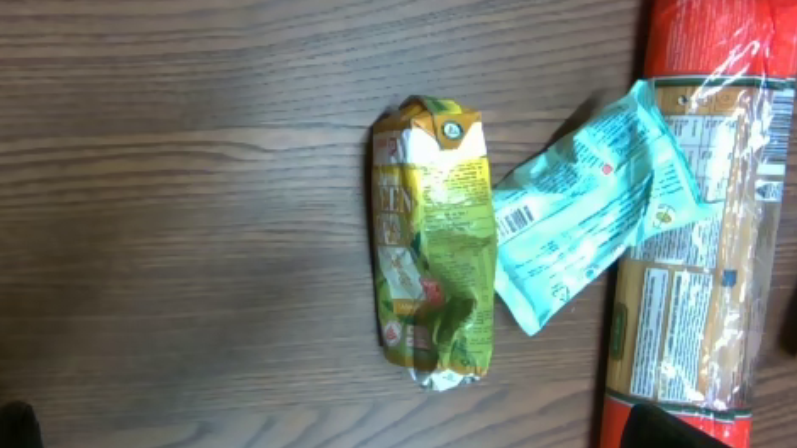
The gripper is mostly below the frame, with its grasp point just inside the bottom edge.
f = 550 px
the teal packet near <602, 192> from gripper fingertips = 26 cm.
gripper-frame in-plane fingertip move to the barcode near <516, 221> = Right by 11 cm and down by 5 cm.
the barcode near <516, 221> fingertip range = 23 cm.
